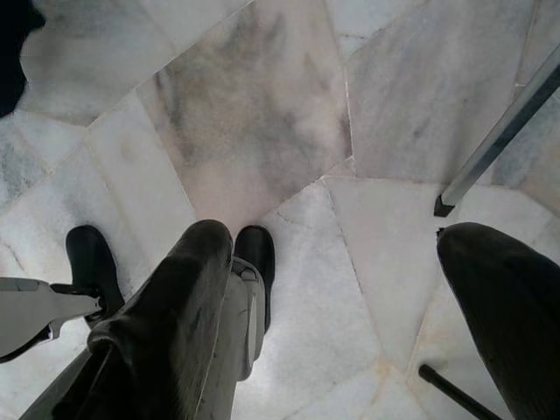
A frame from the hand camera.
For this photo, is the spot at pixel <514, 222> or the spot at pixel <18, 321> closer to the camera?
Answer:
The spot at pixel <18, 321>.
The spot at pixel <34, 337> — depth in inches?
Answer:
16.0 in.
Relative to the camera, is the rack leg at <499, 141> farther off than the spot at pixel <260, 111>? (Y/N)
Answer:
N.
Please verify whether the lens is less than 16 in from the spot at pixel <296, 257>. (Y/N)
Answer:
N.
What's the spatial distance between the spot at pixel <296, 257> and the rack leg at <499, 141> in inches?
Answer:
13.4 in.
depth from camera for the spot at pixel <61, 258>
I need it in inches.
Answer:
24.0 in.
